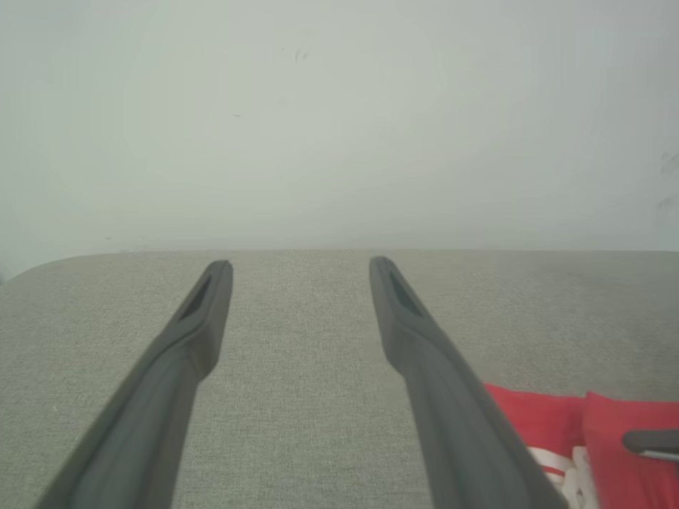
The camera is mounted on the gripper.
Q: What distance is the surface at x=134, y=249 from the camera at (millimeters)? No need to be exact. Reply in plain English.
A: The surface at x=134, y=249 sits about 664 millimeters away.
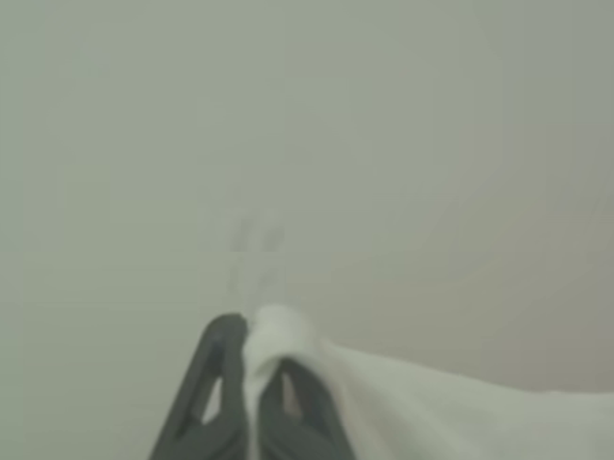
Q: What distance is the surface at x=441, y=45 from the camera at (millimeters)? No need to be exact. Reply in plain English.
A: The surface at x=441, y=45 sits about 250 millimeters away.
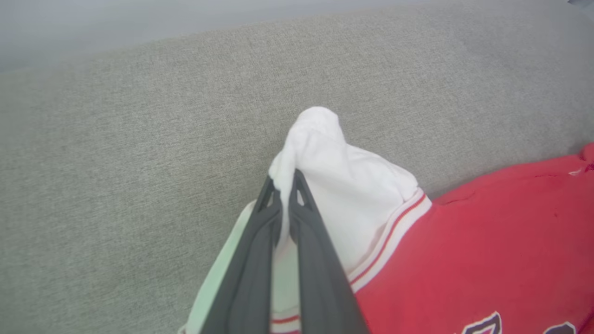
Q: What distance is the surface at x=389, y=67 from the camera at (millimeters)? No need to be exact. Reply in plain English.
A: The surface at x=389, y=67 sits about 236 millimeters away.
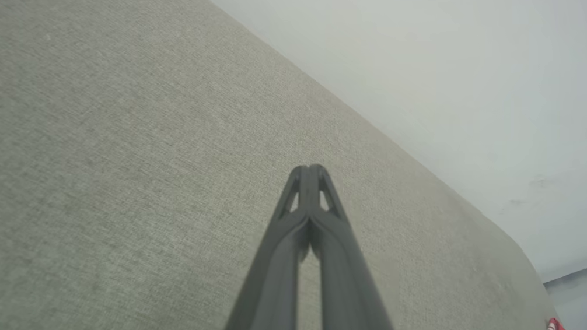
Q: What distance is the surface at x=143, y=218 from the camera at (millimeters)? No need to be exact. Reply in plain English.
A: The surface at x=143, y=218 sits about 180 millimeters away.
